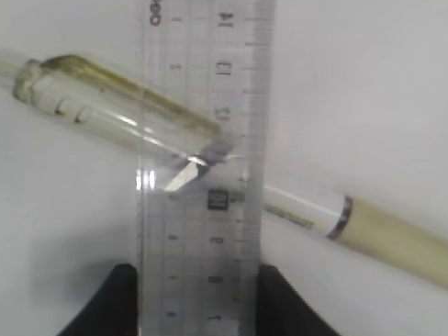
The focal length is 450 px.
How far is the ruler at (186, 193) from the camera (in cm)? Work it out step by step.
Actual span ≈ 3.1 cm
Edges: (140, 191), (261, 197)
Apparent span = √((261 - 140)² + (197 - 191)²) = 121 px
Distance = focal length × actual span / apparent span = 450 × 3.1 / 121 = 11.5 cm
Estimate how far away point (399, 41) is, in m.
0.107
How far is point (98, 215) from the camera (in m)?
0.122
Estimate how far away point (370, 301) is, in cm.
12.0
